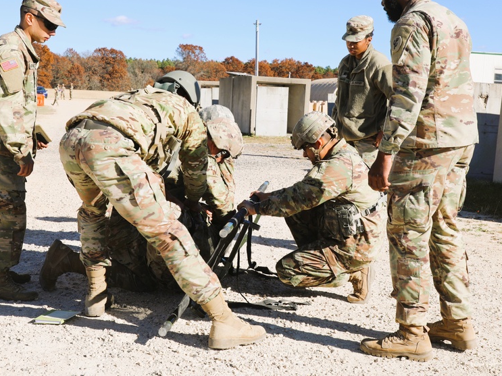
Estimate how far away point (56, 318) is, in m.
3.599
